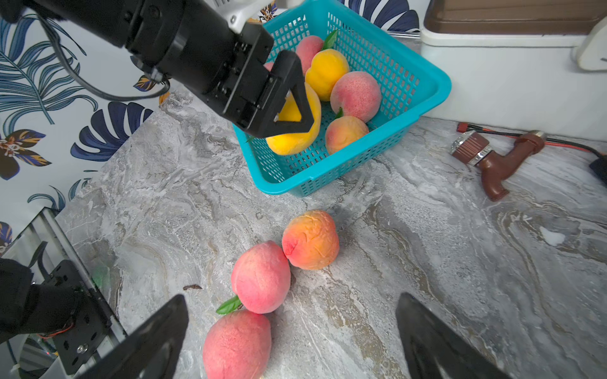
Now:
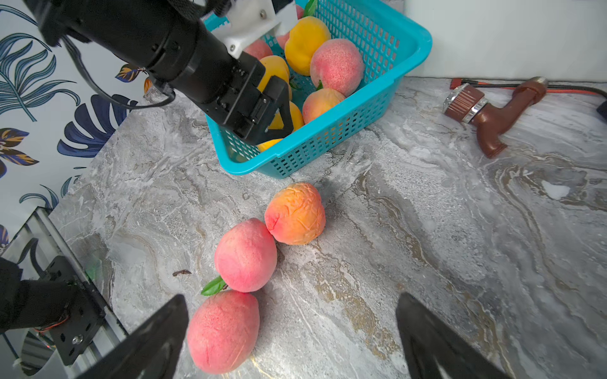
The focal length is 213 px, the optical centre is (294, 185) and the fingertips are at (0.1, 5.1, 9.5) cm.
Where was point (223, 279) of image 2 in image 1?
[240, 300]
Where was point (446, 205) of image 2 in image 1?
[451, 241]
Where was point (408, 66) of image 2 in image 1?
[429, 105]
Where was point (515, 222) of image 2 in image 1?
[516, 263]
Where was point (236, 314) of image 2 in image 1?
[251, 336]
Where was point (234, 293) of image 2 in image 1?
[249, 314]
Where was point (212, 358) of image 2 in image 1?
[228, 378]
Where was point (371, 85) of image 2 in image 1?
[396, 120]
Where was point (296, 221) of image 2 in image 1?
[313, 249]
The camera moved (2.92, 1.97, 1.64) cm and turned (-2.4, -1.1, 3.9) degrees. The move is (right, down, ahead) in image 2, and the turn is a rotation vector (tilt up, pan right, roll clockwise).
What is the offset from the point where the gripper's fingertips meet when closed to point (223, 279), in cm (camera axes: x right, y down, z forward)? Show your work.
Same point in image 1: (240, 300)
Lens distortion: small
With the camera's turn undone = (240, 300) rotated by (2.4, 1.1, -3.9) degrees = (253, 291)
Parallax in x = 253 - 223 = 30 px
Pixels from centre = 253 - 294 = -41 px
Depth = (focal length * move right - pixels from centre * move ahead) / parallax = (213 * 2.92 - (-41) * 1.64) / 30 = (621.96 - (-67.24)) / 30 = 689.2 / 30 = 23.0 cm
Right of the camera ~ -7.6 cm
Down from the camera ~ 9.5 cm
Offset = (right, down, depth) - fingertips = (-7.6, 9.5, 23.0) - (0.1, 5.1, 9.5) = (-7.7, 4.4, 13.5) cm
Would closing now pinch that exact spot? no
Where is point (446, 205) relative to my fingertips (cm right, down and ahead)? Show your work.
Same point in image 1: (451, 241)
Lens distortion: small, but non-square pixels can throw off triangulation
Depth by eye ~ 25.0 cm
Right of the camera ~ 18.0 cm
Down from the camera ~ 2.2 cm
Offset = (right, down, depth) - fingertips = (18.0, 2.2, 25.0) - (0.1, 5.1, 9.5) = (17.9, -2.9, 15.5) cm
Would closing now pinch that exact spot? no
